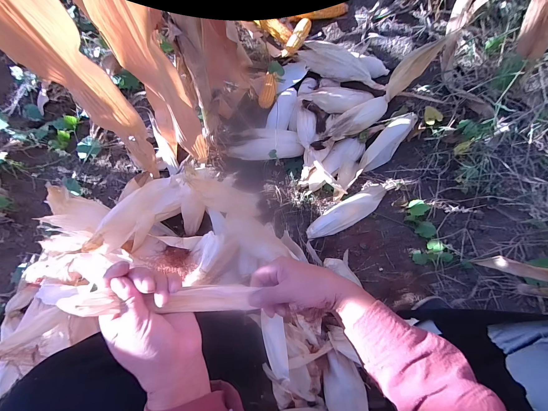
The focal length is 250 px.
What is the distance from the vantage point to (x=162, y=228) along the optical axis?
0.617m

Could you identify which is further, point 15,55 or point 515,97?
point 515,97

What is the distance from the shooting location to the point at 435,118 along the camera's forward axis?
25.89 inches

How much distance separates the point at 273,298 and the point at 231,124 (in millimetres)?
561

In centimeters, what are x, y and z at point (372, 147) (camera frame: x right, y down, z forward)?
(27.6, -16.4, 69.6)

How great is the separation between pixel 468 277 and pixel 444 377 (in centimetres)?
49.3

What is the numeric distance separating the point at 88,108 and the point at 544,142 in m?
1.071

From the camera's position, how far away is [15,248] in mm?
701

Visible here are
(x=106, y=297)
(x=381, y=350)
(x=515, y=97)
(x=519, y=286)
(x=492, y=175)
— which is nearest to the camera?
(x=106, y=297)

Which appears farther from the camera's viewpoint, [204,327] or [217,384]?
[204,327]

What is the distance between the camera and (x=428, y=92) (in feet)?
2.385

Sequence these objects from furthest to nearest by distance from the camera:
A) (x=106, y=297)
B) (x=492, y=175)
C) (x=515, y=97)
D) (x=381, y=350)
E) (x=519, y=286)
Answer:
(x=515, y=97), (x=492, y=175), (x=519, y=286), (x=381, y=350), (x=106, y=297)

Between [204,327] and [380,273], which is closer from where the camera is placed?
[380,273]

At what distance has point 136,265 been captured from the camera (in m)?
0.514

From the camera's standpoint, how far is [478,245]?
24.74 inches

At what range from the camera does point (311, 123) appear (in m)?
0.711

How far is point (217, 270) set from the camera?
1.775 ft

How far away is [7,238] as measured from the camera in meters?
0.698

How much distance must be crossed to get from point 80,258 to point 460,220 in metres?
0.876

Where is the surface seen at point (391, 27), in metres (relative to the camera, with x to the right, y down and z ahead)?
(0.395, -0.599, 0.832)

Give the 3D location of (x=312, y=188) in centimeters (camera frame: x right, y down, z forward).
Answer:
(11.2, -4.8, 71.4)

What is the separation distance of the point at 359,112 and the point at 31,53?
65.9cm

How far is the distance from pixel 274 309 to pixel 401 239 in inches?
18.16
